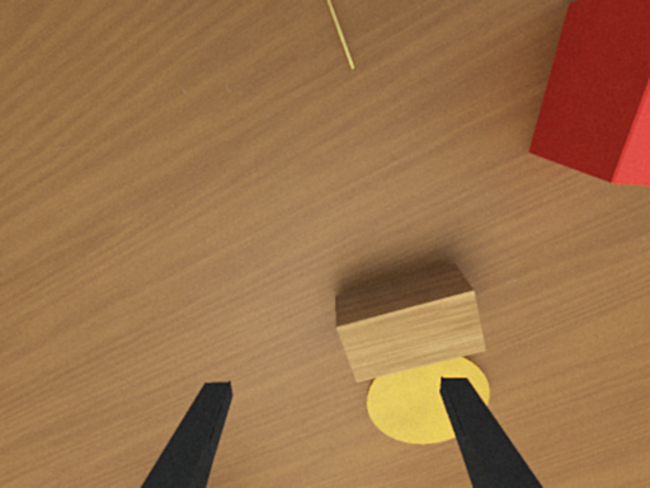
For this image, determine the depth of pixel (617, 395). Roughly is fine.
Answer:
29 cm
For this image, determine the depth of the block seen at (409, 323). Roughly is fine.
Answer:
22 cm
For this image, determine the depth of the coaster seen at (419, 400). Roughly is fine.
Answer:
29 cm
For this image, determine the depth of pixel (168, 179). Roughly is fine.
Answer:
23 cm
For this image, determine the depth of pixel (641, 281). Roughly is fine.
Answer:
25 cm
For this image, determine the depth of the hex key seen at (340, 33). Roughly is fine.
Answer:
19 cm
